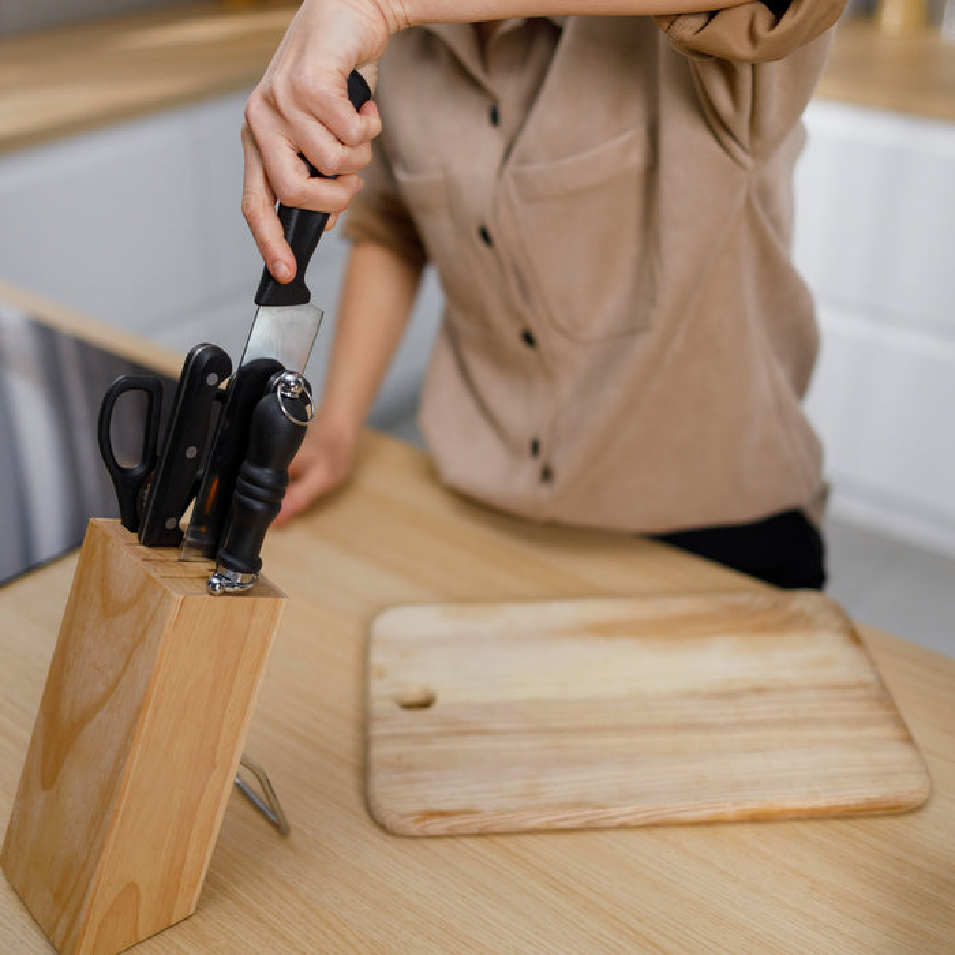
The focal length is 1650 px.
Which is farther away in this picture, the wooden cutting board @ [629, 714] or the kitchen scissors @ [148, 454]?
the wooden cutting board

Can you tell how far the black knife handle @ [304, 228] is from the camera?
89.5 cm

